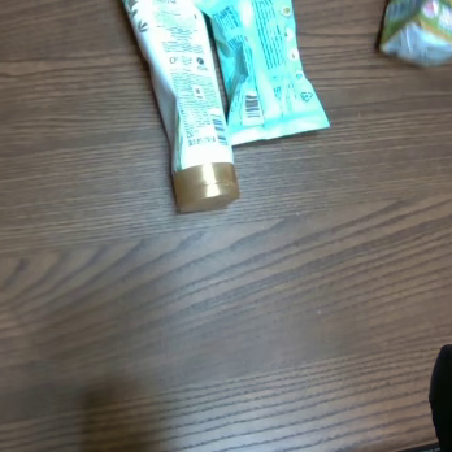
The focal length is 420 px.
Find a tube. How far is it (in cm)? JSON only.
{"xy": [165, 16], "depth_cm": 32.9}
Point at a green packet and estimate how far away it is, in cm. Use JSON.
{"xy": [430, 8], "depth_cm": 33.5}
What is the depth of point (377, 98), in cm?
37.7
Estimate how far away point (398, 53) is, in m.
0.375
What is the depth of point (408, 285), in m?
0.362
